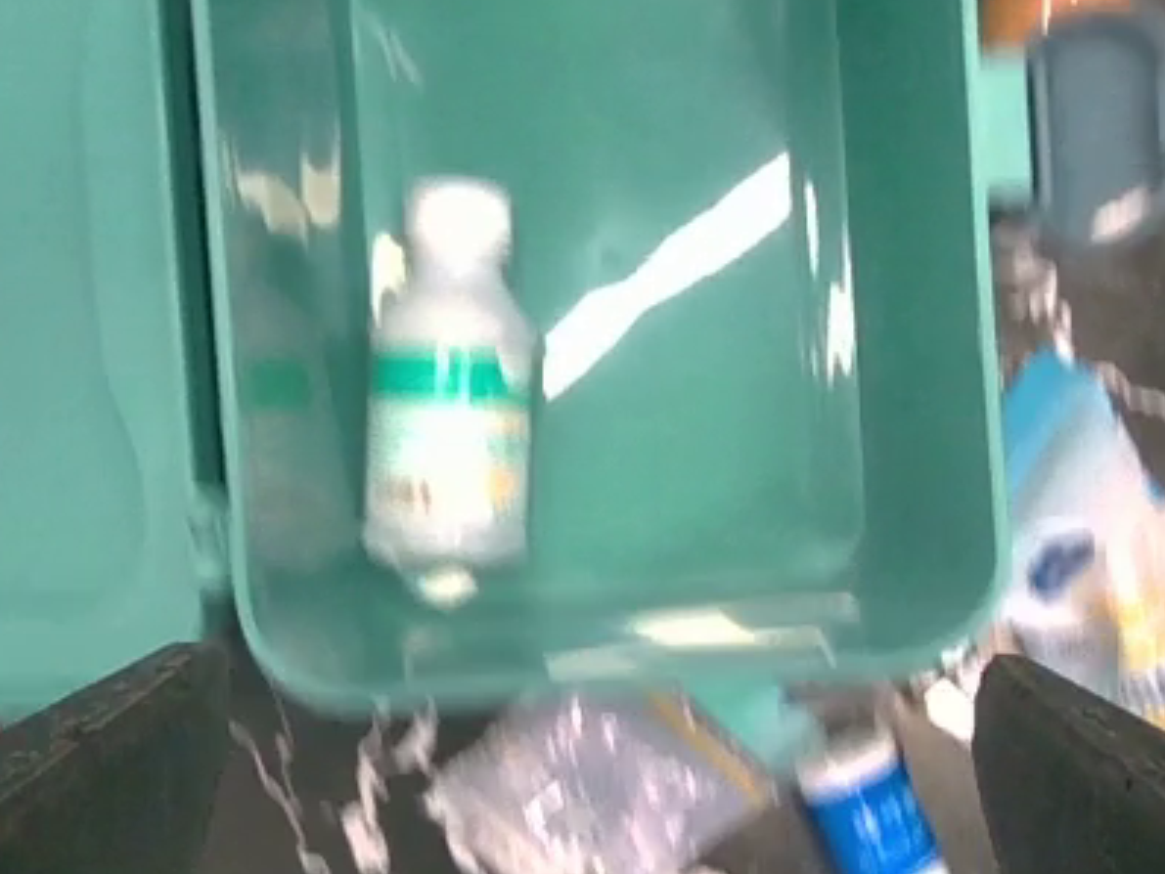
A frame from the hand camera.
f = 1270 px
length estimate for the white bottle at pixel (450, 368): 0.103 meters
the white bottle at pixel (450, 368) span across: 0.043 meters
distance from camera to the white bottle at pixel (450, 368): 0.332 meters
